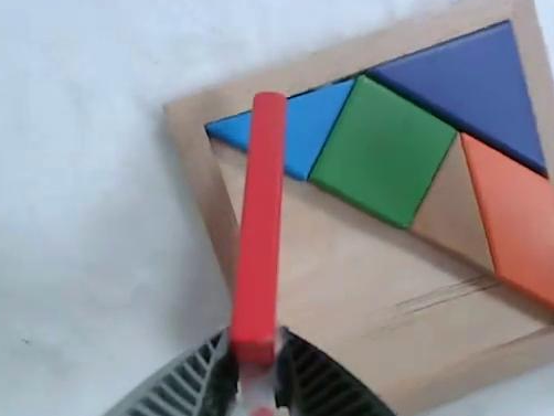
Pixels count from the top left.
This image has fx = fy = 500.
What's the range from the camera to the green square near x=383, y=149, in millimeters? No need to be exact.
143
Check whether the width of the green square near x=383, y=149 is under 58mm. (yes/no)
yes
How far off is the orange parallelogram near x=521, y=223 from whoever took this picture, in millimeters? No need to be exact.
149
